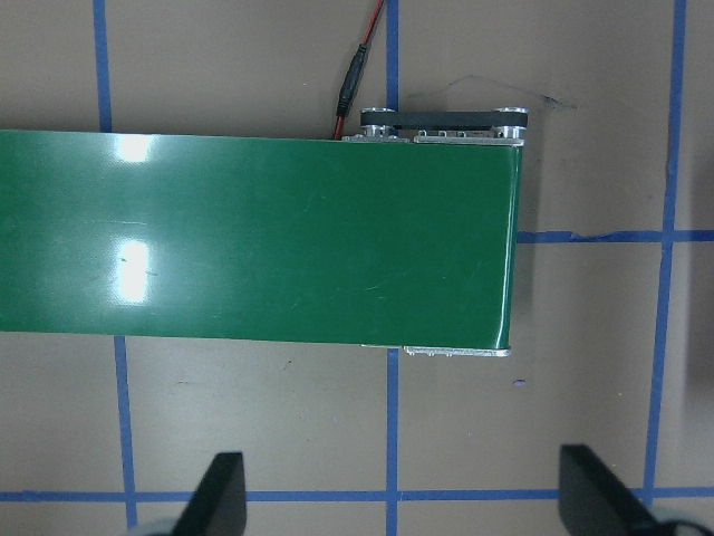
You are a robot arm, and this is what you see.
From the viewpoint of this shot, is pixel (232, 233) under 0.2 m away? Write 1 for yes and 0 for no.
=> 0
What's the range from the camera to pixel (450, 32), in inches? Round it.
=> Roughly 17 in.
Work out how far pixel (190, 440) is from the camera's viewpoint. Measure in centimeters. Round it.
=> Roughly 48 cm from the viewpoint.
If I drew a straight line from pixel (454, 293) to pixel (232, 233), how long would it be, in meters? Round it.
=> Close to 0.17 m.
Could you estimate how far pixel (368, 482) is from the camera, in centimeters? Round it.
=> Looks like 48 cm.
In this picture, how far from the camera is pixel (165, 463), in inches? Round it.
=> Roughly 19 in.
